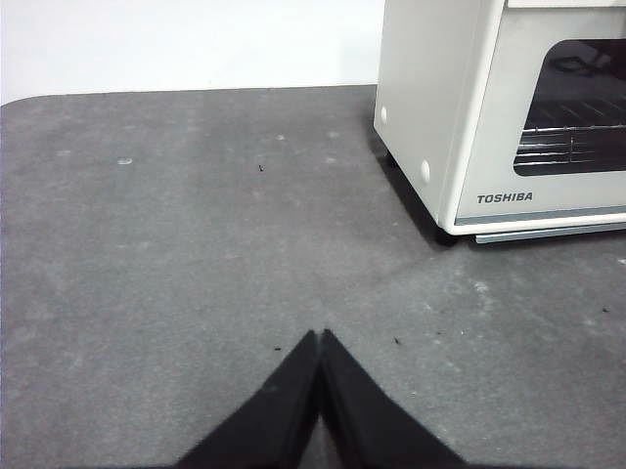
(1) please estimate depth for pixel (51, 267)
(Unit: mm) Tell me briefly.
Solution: Approximately 331 mm.
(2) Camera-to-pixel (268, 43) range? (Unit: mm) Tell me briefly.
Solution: Depth: 674 mm.
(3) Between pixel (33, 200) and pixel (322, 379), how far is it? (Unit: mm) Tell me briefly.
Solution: Best guess: 409 mm.
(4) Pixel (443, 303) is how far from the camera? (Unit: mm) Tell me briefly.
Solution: Around 307 mm.
